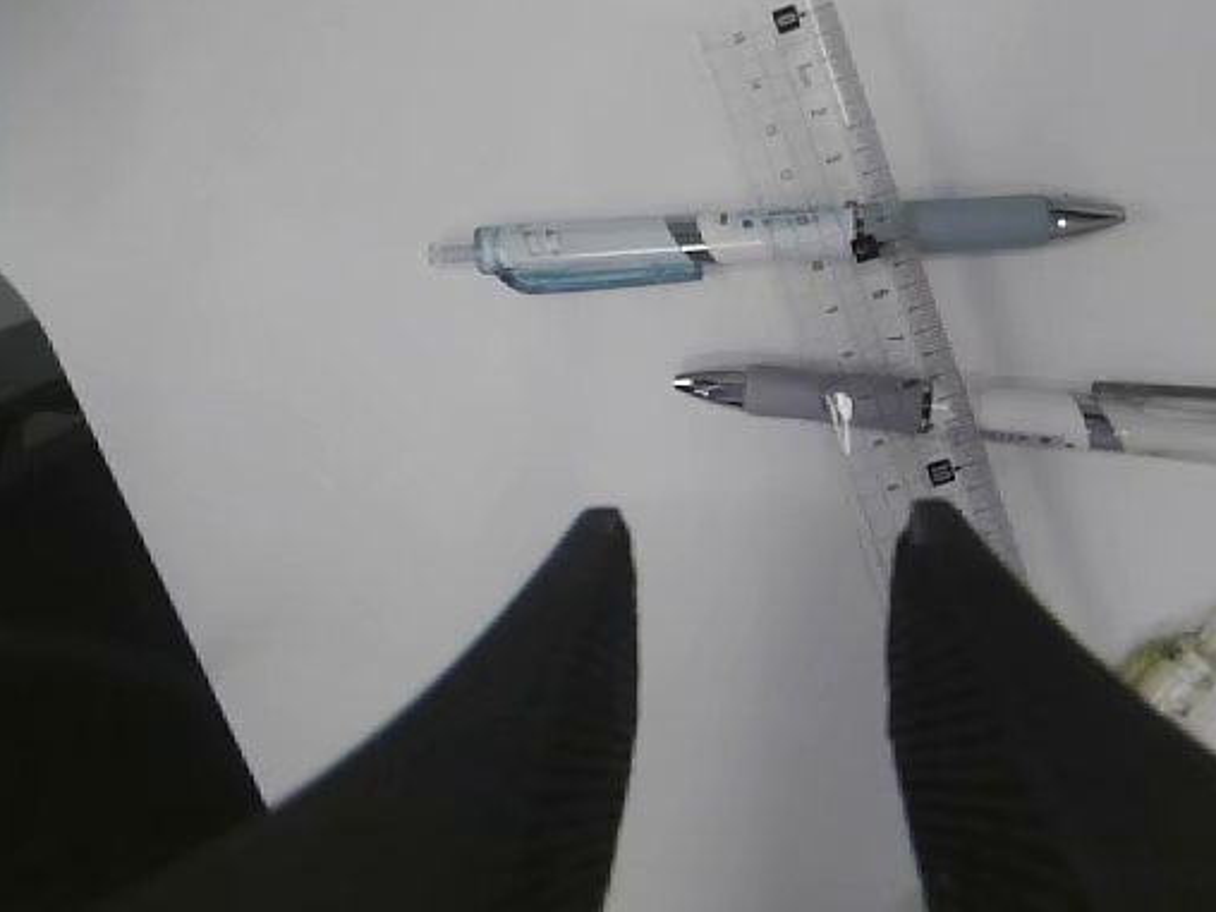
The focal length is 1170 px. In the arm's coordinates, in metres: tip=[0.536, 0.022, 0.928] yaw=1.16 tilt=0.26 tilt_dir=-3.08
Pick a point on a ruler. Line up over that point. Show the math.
Ruler: pixel (870, 326)
Spot straight below the gripper: (818, 287)
Offset right in the image ≈ 0.011 m
Offset up in the image ≈ -0.008 m
Image right, in the arm's axes = (cos(yaw), sin(yaw)) = (cos(1.16), sin(1.16)) = (0.399, 0.917)
Image up, in the arm's axes = (-sin(yaw), cos(yaw)) = (-0.917, 0.399)
Move = offset right × image right + offset up × image up = 0.011 × (0.399, 0.917) + (-0.008) × (-0.917, 0.399) = (0.012, 0.007) m
Goal = tip + move = (0.536, 0.022) + (0.012, 0.007) = (0.548, 0.029) m
Distance to move = √(0.012² + 0.007²) = 0.014 m
Lined up to begin with (within 0.02 m)? 0.014 < 0.02, so yes
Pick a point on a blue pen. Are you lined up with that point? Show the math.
Blue pen: pixel (597, 250)
Spot straight below the gripper: (818, 287)
Offset right in the image ≈ -0.047 m
Offset up in the image ≈ 0.009 m
Image right, in the arm's axes = (cos(yaw), sin(yaw)) = (cos(1.16), sin(1.16)) = (0.399, 0.917)
Image up, in the arm's axes = (-sin(yaw), cos(yaw)) = (-0.917, 0.399)
Move = offset right × image right + offset up × image up = -0.047 × (0.399, 0.917) + 0.009 × (-0.917, 0.399) = (-0.027, -0.040) m
Goal = tip + move = (0.536, 0.022) + (-0.027, -0.040) = (0.509, -0.018) m
Distance to move = √((-0.027)² + (-0.040)²) = 0.048 m
Lined up (within 0.02 m)? 0.048 ≥ 0.02, so no
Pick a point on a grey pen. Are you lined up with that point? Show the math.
Grey pen: pixel (1049, 415)
Spot straight below the gripper: (818, 287)
Offset right in the image ≈ 0.051 m
Offset up in the image ≈ -0.027 m
Image right, in the arm's axes = (cos(yaw), sin(yaw)) = (cos(1.16), sin(1.16)) = (0.399, 0.917)
Image up, in the arm's axes = (-sin(yaw), cos(yaw)) = (-0.917, 0.399)
Move = offset right × image right + offset up × image up = 0.051 × (0.399, 0.917) + (-0.027) × (-0.917, 0.399) = (0.045, 0.036) m
Goal = tip + move = (0.536, 0.022) + (0.045, 0.036) = (0.581, 0.058) m
Distance to move = √(0.045² + 0.036²) = 0.058 m
Lined up (within 0.02 m)? 0.058 ≥ 0.02, so no
